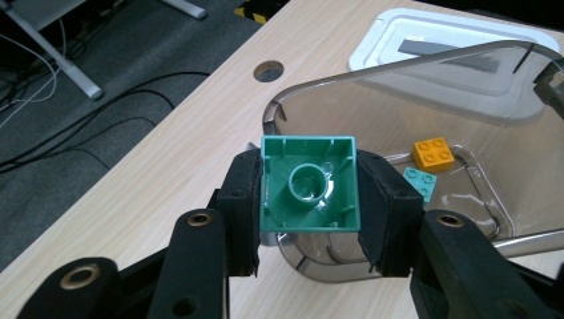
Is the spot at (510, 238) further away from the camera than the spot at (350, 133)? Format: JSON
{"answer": false}
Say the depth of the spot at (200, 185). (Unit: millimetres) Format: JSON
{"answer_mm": 372}
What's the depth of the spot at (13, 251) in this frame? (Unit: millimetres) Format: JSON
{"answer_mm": 1107}
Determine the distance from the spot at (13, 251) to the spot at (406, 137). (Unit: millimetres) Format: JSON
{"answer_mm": 1462}
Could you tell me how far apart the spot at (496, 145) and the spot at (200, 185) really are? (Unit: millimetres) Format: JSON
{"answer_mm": 356}
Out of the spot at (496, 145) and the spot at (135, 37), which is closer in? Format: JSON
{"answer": "spot at (496, 145)"}
